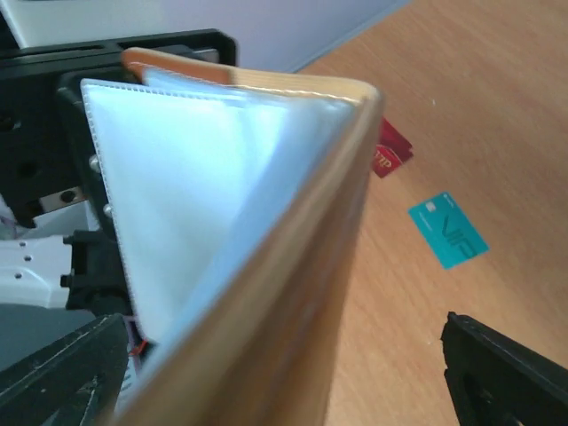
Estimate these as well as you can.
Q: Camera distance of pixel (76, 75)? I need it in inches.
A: It's 4.0 inches away.
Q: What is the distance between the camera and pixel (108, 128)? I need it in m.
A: Roughly 0.098 meters.
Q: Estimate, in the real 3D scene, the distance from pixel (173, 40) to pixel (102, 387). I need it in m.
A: It comes to 0.123 meters.
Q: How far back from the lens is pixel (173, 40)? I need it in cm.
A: Pixel (173, 40) sits about 13.8 centimeters away.
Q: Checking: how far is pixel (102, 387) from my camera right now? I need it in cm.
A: Close to 8.4 centimeters.
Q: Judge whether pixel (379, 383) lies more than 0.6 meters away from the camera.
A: no
